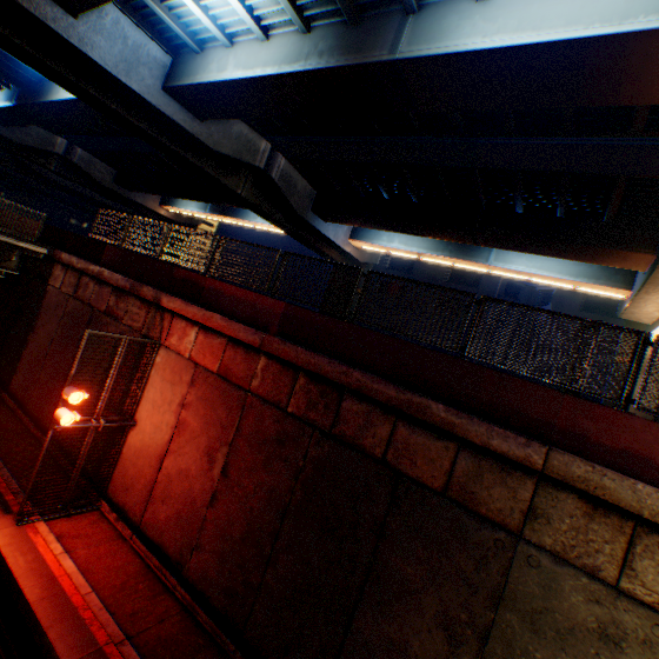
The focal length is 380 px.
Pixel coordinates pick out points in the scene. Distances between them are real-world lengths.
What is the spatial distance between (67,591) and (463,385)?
905 centimetres

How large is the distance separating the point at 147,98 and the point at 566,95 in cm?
1448

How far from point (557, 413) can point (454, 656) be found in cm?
413

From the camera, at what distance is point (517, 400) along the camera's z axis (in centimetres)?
645

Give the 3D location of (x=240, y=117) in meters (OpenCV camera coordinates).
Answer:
(-3.65, -8.73, 15.02)

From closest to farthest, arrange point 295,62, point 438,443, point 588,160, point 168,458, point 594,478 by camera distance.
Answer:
point 594,478, point 438,443, point 168,458, point 295,62, point 588,160

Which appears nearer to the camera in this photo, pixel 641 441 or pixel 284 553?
pixel 641 441

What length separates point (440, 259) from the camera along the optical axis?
25.7 metres

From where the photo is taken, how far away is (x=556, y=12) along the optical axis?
24.6ft

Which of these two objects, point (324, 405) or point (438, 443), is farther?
point (324, 405)

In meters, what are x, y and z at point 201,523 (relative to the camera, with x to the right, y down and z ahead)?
(-3.05, 4.60, 9.17)

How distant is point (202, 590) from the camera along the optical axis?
28.9 ft

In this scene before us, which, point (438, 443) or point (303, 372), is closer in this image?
point (438, 443)

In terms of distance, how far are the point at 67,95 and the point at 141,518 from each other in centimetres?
2191

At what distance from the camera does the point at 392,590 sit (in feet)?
22.3

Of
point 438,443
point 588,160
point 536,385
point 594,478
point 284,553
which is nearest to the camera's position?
point 594,478

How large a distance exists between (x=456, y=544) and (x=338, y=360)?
3898mm

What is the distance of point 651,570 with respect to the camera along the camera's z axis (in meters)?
5.17

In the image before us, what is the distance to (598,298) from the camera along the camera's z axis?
3397 centimetres

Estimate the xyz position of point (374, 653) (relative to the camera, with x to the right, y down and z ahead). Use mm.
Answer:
(777, 5568, 6759)

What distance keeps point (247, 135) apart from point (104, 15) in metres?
7.26

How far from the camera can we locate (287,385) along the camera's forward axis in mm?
8570

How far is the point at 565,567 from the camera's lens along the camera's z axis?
18.5ft
